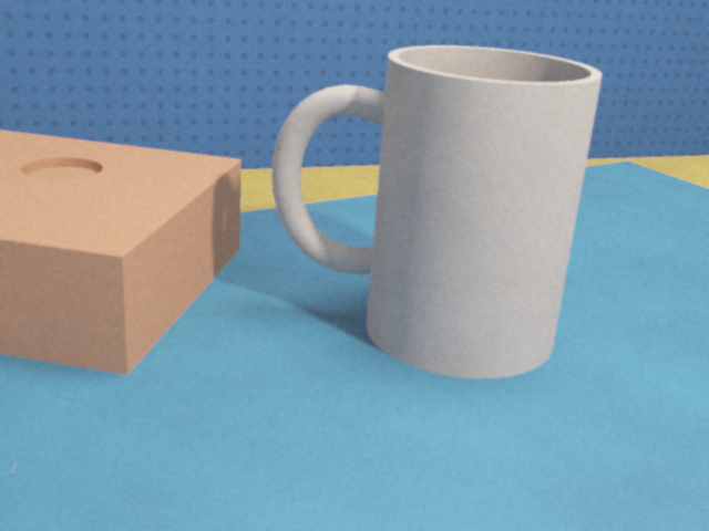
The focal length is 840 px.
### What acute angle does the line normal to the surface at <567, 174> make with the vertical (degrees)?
90

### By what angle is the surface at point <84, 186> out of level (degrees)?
0

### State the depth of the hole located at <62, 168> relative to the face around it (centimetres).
0.4

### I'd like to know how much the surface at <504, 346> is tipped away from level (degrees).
90

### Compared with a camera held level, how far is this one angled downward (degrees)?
23

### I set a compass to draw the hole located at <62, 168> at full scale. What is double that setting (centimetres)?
2.9

